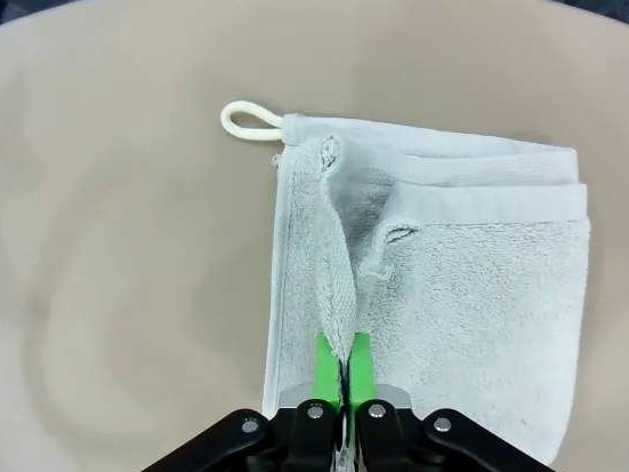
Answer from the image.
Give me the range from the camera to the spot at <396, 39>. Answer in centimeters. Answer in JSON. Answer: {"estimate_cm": 20.8}
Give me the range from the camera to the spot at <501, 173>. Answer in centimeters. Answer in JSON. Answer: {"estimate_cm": 18.7}
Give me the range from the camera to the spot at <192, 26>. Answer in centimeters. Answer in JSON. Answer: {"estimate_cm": 21.8}
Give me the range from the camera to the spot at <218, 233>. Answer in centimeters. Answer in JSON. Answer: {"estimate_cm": 22.9}
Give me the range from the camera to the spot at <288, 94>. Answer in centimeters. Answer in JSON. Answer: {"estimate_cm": 21.7}
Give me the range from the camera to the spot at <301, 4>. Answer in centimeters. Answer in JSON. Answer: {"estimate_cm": 21.1}
